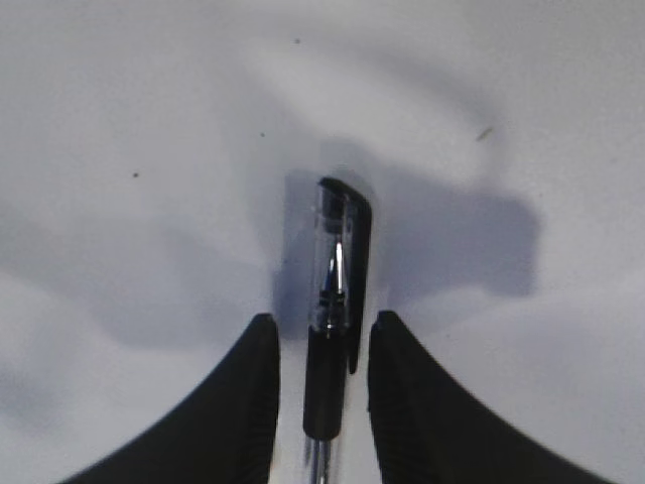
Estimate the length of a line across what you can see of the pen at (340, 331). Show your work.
Physical size ≈ 1.3 cm
Endpoints: (309, 329), (360, 333)
Apparent size = sqrt((360 - 309)^2 + (333 - 329)^2) = 51 px
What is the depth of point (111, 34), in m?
0.109
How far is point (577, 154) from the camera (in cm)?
11.0
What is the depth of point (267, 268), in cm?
12.3
